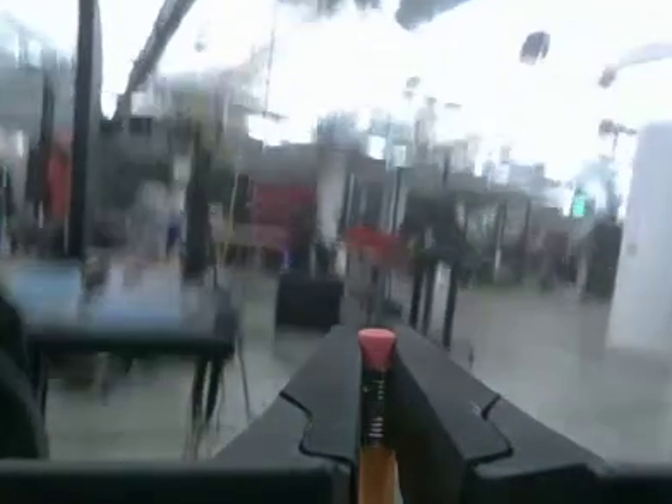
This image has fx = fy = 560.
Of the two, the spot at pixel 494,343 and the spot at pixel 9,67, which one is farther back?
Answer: the spot at pixel 494,343
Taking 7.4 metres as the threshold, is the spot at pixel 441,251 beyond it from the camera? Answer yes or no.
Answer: no
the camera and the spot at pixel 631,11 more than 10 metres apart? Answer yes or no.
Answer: no
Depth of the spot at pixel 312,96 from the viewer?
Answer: 4.35 metres
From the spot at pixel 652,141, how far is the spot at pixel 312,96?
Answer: 2.65 metres
